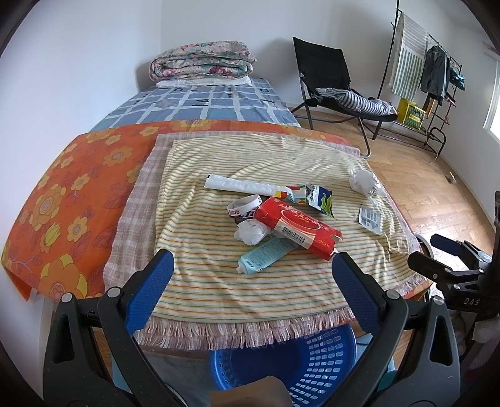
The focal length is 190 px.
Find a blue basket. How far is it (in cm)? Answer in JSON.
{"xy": [309, 358], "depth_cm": 34.4}
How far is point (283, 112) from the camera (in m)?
0.837
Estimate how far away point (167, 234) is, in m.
0.291
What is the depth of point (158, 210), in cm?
32.5
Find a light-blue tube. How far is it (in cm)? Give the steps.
Location: (262, 256)
Endpoints: (260, 245), (271, 264)
Size in pixels = √((271 - 260)² + (264 - 245)²) = 22 px
Real size ≈ 3.4 cm
Depth = focal length · real size / size in pixels = 190 · 3.4 / 22 = 29.4 cm
